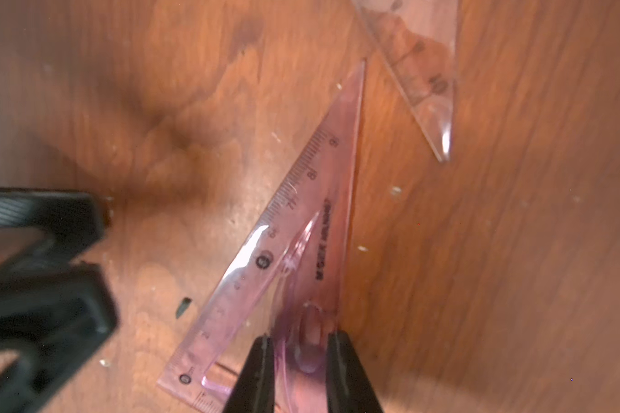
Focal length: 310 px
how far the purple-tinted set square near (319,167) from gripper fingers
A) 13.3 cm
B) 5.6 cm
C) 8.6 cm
B
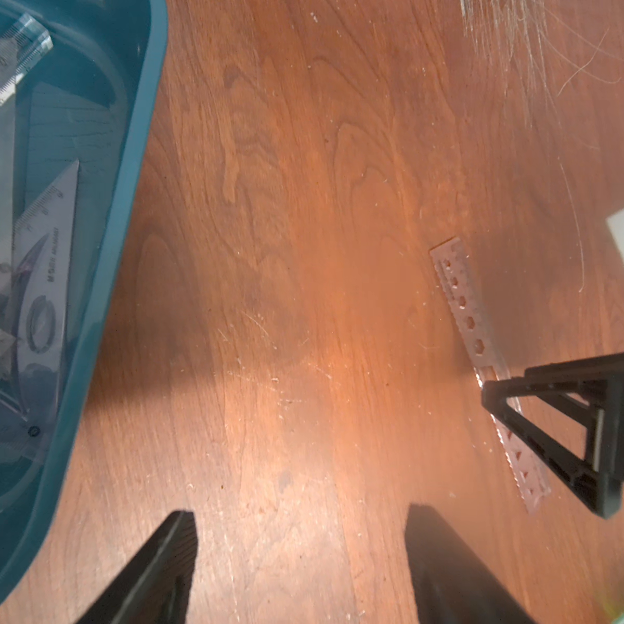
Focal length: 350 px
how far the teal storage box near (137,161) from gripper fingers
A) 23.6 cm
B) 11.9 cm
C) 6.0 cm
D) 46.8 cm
B
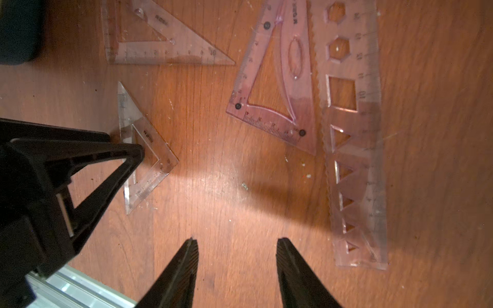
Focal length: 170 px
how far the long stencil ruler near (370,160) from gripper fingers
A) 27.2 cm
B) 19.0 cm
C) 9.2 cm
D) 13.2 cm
C
